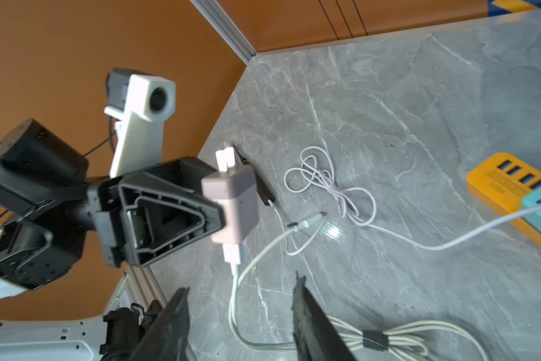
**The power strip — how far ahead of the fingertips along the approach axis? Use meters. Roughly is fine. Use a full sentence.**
Ignoring sideways offset, the power strip is ahead of the fingertips along the tool axis by 0.17 meters.

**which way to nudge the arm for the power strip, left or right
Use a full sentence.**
To bring the tool in line with the power strip, nudge it right.

